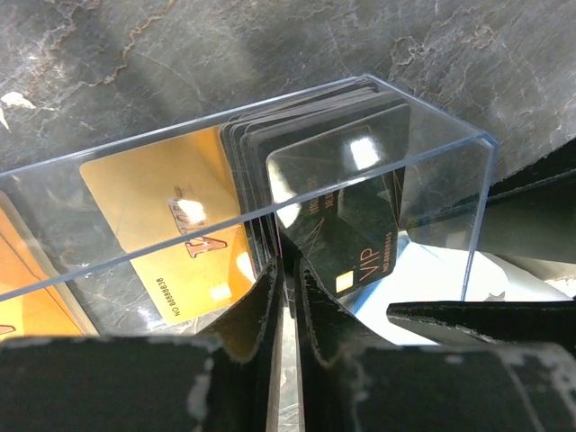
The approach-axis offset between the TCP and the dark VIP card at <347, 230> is 0.5 inches.
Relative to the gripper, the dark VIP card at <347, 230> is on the right.
